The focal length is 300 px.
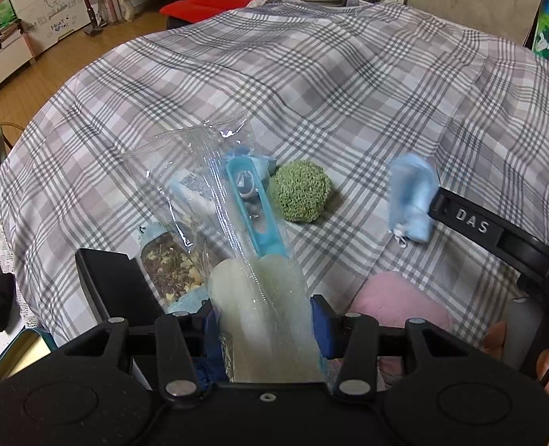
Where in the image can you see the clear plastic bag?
[203, 180]

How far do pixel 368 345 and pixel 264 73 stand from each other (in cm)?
38.0

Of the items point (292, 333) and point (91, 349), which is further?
point (292, 333)

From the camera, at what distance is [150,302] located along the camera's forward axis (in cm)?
25.0

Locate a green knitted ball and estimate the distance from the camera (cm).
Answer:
(299, 191), 26.8 cm

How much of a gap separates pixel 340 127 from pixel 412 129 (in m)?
0.103

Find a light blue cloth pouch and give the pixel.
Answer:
(412, 195)

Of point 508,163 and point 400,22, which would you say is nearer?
point 508,163

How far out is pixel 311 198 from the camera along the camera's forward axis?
26.8cm

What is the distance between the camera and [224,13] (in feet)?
1.719

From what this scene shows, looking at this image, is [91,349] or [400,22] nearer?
[91,349]

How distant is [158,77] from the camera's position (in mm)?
404

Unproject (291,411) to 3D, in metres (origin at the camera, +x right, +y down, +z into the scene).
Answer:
(0.004, 0.040, 0.053)

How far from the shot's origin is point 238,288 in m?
0.130

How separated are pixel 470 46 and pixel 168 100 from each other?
2.009ft

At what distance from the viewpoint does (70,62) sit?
4.457 feet

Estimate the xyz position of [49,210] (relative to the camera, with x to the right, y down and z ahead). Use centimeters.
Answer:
(-30.6, -2.0, 31.7)

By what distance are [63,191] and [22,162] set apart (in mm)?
184

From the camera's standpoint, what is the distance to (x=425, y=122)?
1.207 feet

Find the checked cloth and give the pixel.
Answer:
[345, 77]

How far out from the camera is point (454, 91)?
1.218 ft
